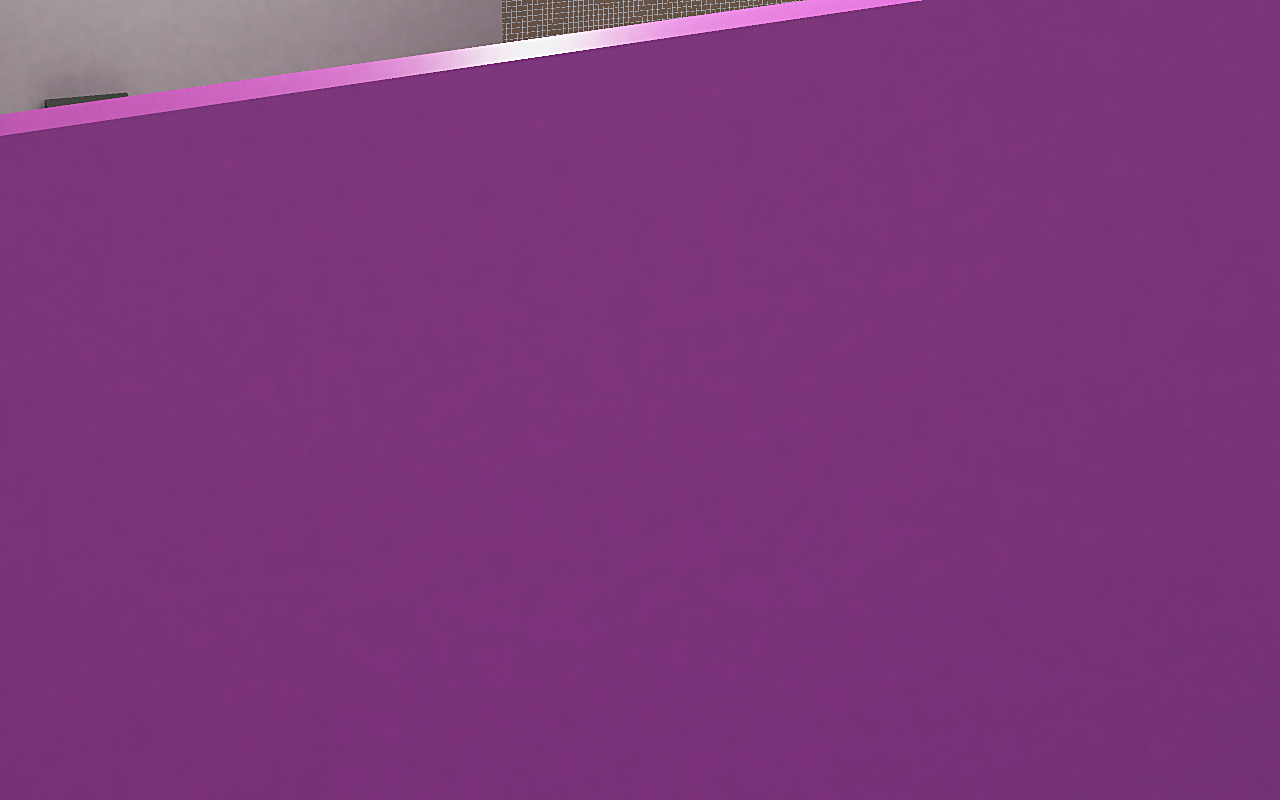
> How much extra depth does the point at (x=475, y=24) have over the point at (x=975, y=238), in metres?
Approx. 0.66 metres.
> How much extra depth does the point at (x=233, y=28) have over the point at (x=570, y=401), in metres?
Approx. 0.68 metres.
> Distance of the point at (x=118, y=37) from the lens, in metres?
Approx. 1.33 metres.
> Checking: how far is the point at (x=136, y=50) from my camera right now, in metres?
Approx. 1.34 metres.
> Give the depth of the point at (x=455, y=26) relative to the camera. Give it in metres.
Approx. 1.42 metres.
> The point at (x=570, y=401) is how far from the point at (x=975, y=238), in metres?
Approx. 0.18 metres.
